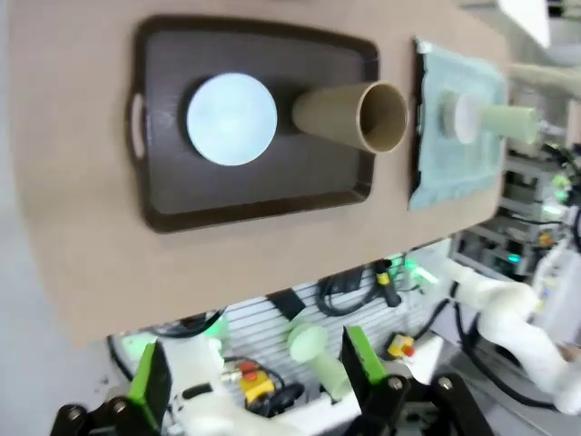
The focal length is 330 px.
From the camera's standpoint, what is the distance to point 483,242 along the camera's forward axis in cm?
293.1

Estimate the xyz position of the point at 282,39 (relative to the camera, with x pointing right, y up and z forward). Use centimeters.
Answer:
(0.0, 27.2, 43.2)

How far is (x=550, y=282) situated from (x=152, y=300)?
258.5cm

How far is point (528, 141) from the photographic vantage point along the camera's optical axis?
602mm

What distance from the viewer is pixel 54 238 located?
1.222 feet

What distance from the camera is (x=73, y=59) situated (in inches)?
12.31

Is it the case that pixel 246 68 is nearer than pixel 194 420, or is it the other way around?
pixel 246 68

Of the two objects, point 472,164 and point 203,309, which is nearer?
point 203,309

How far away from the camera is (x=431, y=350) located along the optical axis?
3.885 feet

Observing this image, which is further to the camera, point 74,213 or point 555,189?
point 555,189

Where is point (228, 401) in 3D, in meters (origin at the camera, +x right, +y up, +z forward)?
(-0.096, -0.311, 0.521)

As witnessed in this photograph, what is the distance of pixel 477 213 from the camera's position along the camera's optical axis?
871 millimetres

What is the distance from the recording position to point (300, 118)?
0.46 metres

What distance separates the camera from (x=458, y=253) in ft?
8.71

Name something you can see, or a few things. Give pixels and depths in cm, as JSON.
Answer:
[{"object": "brown tray", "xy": [254, 195], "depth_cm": 49.6}]

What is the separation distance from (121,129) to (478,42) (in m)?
0.85

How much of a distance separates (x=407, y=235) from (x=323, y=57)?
439 mm

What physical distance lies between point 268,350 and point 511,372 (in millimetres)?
3615
